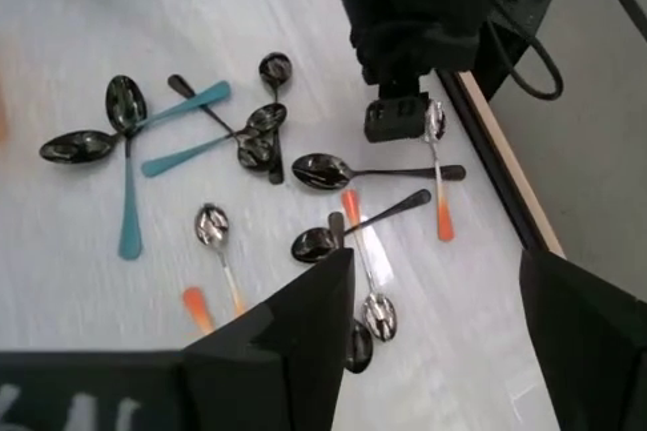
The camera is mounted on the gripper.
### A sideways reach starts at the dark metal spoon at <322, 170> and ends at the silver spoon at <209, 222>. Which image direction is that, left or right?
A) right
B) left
B

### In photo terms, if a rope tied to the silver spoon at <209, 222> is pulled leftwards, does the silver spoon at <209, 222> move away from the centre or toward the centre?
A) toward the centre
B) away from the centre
B

